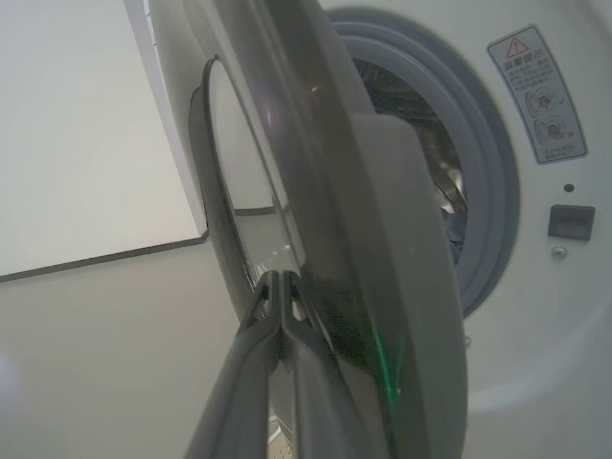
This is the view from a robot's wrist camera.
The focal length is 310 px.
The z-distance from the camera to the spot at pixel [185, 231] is 174 cm.
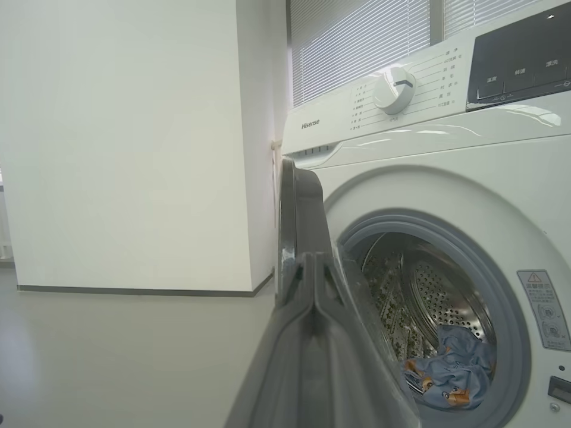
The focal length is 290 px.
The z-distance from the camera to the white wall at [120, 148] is 199 cm.
